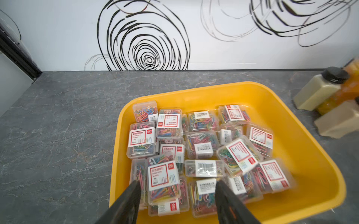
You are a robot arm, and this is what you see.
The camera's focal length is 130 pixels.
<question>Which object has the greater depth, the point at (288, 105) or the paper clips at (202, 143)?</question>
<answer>the point at (288, 105)</answer>
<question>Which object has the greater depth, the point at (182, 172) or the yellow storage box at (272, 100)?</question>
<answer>the yellow storage box at (272, 100)</answer>
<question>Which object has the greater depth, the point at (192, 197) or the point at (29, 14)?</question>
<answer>the point at (29, 14)</answer>
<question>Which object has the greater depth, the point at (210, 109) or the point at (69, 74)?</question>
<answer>the point at (69, 74)</answer>
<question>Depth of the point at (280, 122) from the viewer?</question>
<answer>10.9 inches</answer>
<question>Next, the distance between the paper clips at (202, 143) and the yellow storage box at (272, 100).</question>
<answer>7.5 inches</answer>
